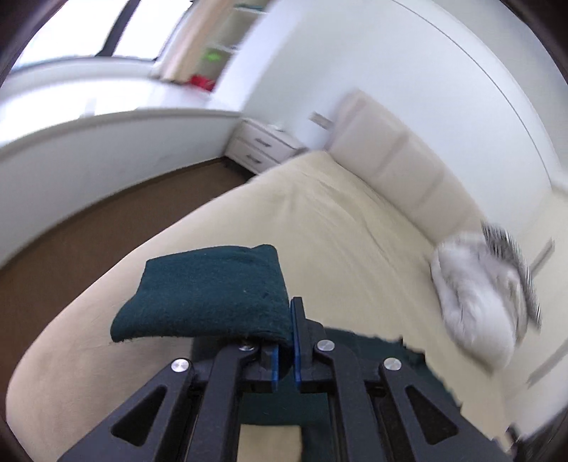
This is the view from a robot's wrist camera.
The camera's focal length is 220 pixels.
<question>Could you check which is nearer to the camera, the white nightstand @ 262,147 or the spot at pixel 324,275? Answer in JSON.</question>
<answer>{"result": "spot at pixel 324,275"}</answer>
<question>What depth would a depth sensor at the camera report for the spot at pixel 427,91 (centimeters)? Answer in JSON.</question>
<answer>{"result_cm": 117.2}</answer>
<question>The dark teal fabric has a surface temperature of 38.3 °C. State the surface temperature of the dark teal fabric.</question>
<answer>The surface temperature of the dark teal fabric is 38.3 °C.</answer>
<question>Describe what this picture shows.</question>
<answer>A black gripper holds up part of a dark teal cloth item over a beige bed, with a white nightstand and a brown floor in the blurry background.</answer>
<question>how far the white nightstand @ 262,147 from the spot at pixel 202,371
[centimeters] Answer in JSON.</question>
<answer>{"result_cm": 164.3}</answer>
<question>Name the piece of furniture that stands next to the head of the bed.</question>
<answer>a white nightstand</answer>
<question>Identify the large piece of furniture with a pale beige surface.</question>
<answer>a bed</answer>
